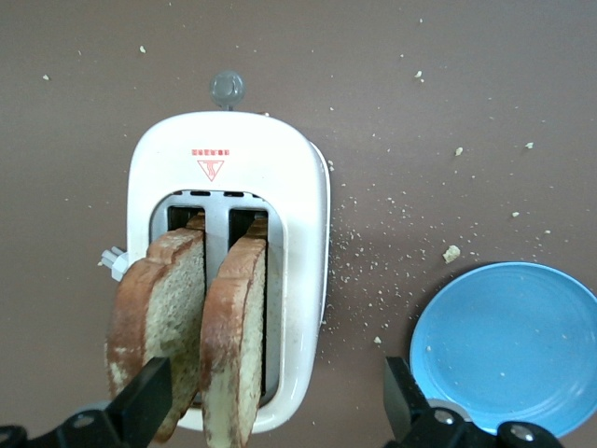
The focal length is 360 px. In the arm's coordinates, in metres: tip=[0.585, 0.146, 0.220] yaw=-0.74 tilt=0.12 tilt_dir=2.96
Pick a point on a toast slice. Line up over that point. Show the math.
Toast slice: pixel (230, 350)
Spot straight below the gripper: (297, 307)
Error right in the picture ≈ -0.021 m
Error up in the picture ≈ 0.008 m (measured parallel to the ground, though from here the point appears below the landing spot)
Picture right, in the arm's axes = (cos(yaw), sin(yaw)) = (cos(-0.74), sin(-0.74)) = (0.738, -0.674)
Picture up, in the arm's axes = (-sin(yaw), cos(yaw)) = (0.674, 0.738)
Move = error right × picture right + error up × picture up = -0.021 × (0.738, -0.674) + 0.008 × (0.674, 0.738) = (-0.010, 0.020) m
Target = tip + move = (0.585, 0.146) + (-0.010, 0.020) = (0.575, 0.166) m
Distance to move = √((-0.010)² + 0.020²) = 0.022 m
Lined up before moving (within 0.02 m)? 0.022 ≥ 0.02, so no
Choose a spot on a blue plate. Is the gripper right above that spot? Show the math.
Blue plate: pixel (505, 343)
Spot straight below the gripper: (297, 307)
Error right in the picture ≈ 0.202 m
Error up in the picture ≈ -0.096 m
Picture right, in the arm's axes = (cos(yaw), sin(yaw)) = (cos(-0.74), sin(-0.74)) = (0.738, -0.674)
Picture up, in the arm's axes = (-sin(yaw), cos(yaw)) = (0.674, 0.738)
Move = error right × picture right + error up × picture up = 0.202 × (0.738, -0.674) + (-0.096) × (0.674, 0.738) = (0.084, -0.207) m
Target = tip + move = (0.585, 0.146) + (0.084, -0.207) = (0.669, -0.061) m
Distance to move = √(0.084² + (-0.207)²) = 0.223 m
Lined up (within 0.02 m)? 0.223 ≥ 0.02, so no
